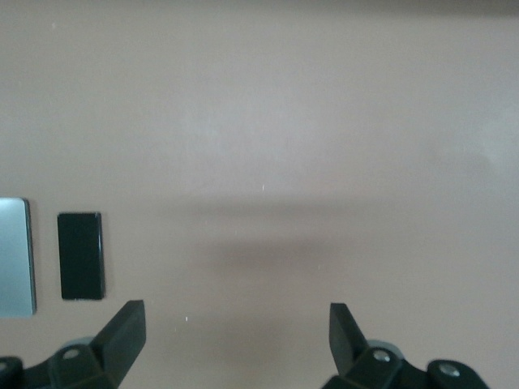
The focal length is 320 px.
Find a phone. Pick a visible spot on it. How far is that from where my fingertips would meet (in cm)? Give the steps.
Where the fingertips would meet: at (240, 309), depth ≈ 16.4 cm
Phone: at (80, 256), depth ≈ 54.7 cm
Forward = object depth − fingertip depth = 54.7 − 16.4 = 38.3 cm
Right of the fingertips ≈ -30.7 cm
Down from the fingertips ≈ 4.7 cm
Total distance = √(forward² + right² + down²) = √(38.3² + (-30.7)² + 4.7²) = 49.3 cm
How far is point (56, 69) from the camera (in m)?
0.524
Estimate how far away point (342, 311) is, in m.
0.135
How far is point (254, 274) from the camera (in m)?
0.566
